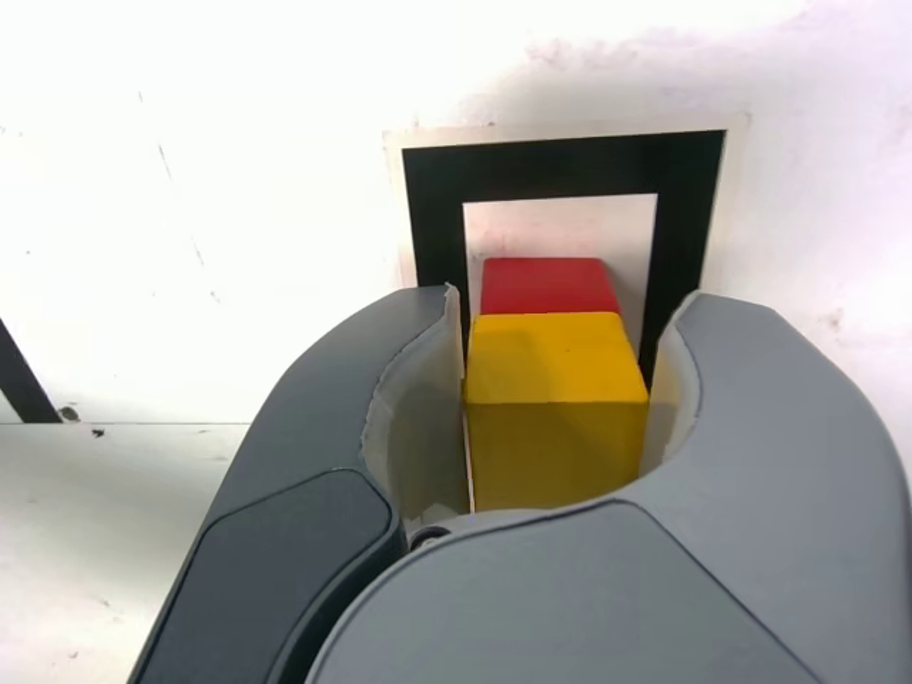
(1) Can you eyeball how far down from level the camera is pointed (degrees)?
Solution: around 58°
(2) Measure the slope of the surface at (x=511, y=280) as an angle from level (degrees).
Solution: around 83°
